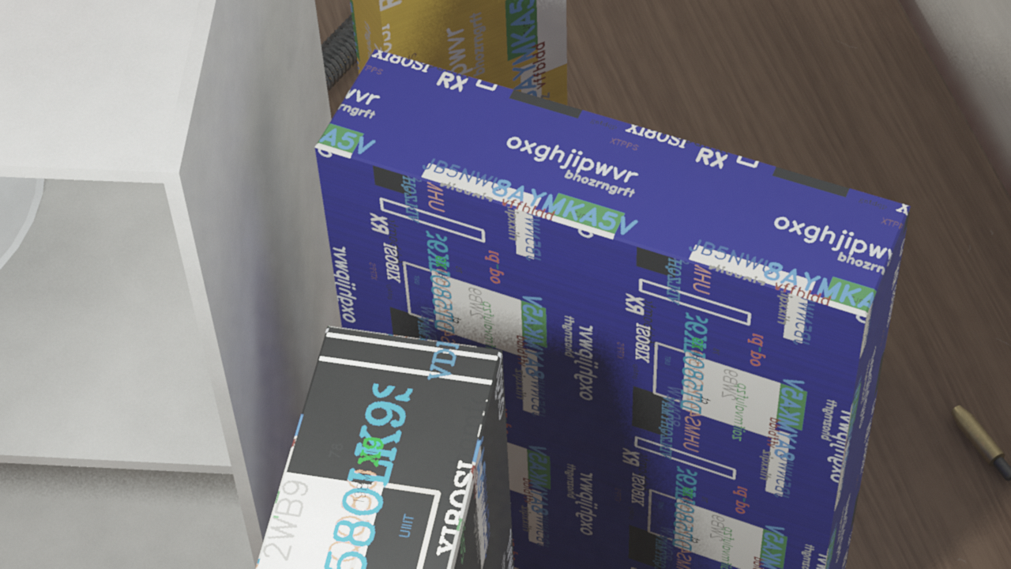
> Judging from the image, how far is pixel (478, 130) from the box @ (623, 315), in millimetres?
84mm
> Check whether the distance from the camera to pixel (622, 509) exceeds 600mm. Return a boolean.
true
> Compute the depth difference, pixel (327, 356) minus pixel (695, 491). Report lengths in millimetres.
-165mm
